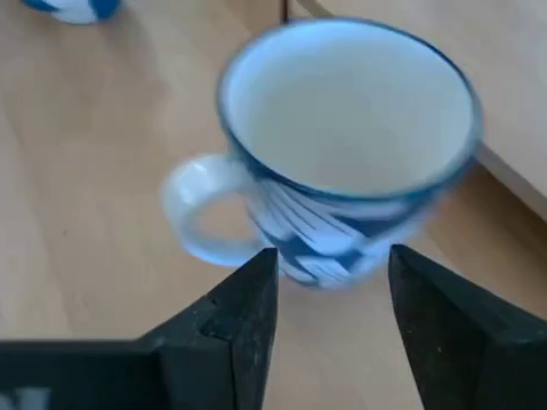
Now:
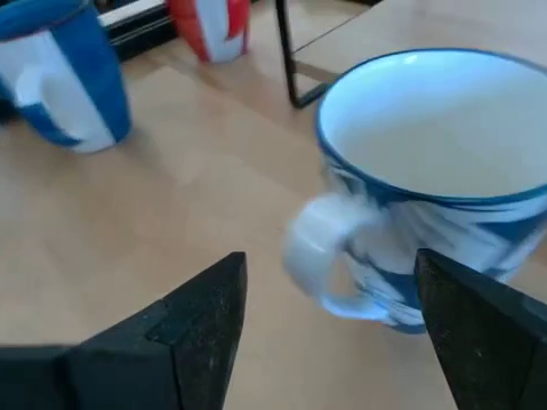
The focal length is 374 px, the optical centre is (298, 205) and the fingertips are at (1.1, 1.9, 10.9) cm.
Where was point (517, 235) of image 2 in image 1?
[372, 230]
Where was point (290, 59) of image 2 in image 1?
out of view
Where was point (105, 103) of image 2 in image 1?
out of view
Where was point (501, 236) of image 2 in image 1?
[356, 230]
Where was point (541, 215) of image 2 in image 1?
[398, 218]
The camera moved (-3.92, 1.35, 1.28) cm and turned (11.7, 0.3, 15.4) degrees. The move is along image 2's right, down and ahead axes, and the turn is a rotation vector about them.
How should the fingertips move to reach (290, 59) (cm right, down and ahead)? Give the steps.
Same point in image 1: out of view, so can't triangulate
Depth by eye ≈ 29.2 cm
Right of the camera = (x - centre x) · depth / focal length = (290 - 298) · 29.2 / 374 = -0.6 cm
Down from the camera = (y - centre y) · depth / focal length = (59 - 205) · 29.2 / 374 = -11.4 cm
Offset = (right, down, depth) - fingertips = (-0.6, -11.4, 29.2) - (1.1, 1.9, 10.9) = (-1.7, -13.3, 18.3) cm
Between the fingers? no
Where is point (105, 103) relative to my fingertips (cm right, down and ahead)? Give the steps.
Same point in image 1: out of view, so can't triangulate
Depth by eye ≈ 28.6 cm
Right of the camera ≈ -14.9 cm
Down from the camera ≈ -7.9 cm
Offset = (right, down, depth) - fingertips = (-14.9, -7.9, 28.6) - (1.1, 1.9, 10.9) = (-16.0, -9.8, 17.7) cm
Between the fingers? no
